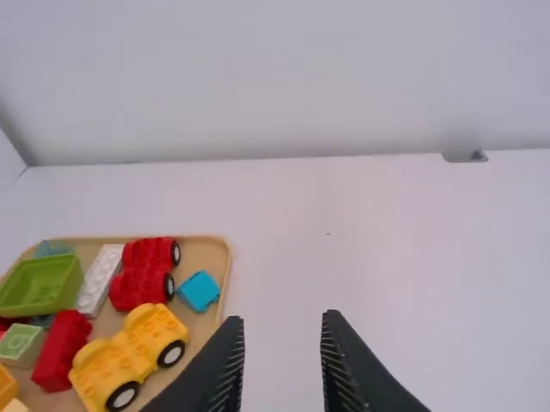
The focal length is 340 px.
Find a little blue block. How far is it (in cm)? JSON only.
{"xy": [199, 291], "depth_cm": 34.3}
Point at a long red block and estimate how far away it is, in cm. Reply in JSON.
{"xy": [62, 352], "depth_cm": 29.3}
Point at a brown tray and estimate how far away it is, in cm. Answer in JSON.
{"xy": [206, 253], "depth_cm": 41.0}
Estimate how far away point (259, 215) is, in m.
0.463
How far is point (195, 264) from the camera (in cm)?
39.8
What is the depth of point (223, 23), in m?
0.457
